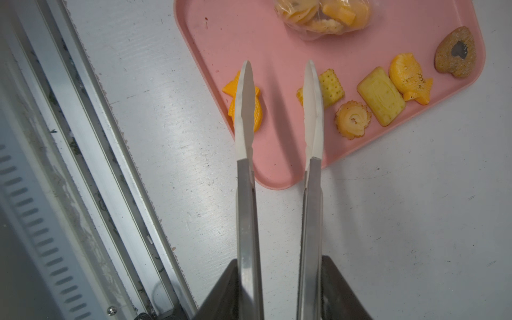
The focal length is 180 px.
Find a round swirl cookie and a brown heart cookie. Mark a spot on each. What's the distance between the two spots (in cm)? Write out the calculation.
Round swirl cookie: at (353, 119), depth ≈ 20.6 cm
Brown heart cookie: at (456, 52), depth ≈ 21.5 cm
Gap across the image ≈ 15.0 cm
Depth gap = 21.5 - 20.6 = 0.9 cm
Total distance = sqrt(gap across the image^2 + depth gap^2) = sqrt(15.0^2 + 0.9^2) = 15.0 cm
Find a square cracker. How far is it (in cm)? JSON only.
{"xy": [331, 88], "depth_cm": 20.6}
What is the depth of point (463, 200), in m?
0.230
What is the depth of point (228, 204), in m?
0.226
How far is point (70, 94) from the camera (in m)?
0.208
